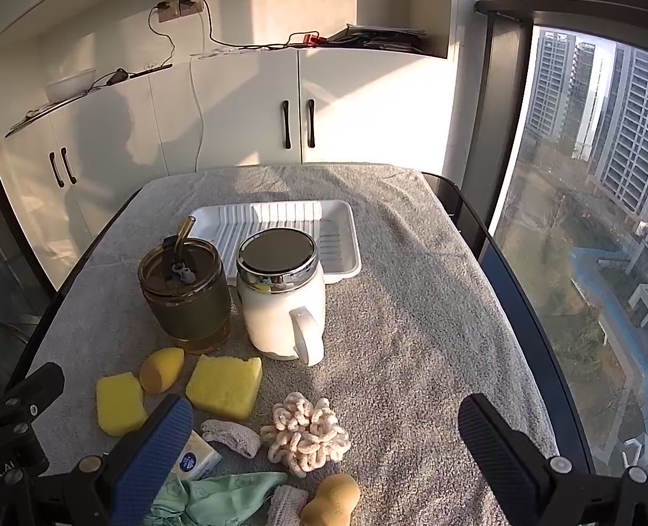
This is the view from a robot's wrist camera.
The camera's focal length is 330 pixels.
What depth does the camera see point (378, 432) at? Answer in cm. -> 27 cm.
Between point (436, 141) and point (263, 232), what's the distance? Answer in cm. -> 67 cm.
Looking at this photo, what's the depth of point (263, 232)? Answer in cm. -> 32 cm.
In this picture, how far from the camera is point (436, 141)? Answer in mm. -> 795 mm.
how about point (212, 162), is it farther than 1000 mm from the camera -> No.
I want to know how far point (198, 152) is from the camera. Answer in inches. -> 31 in.
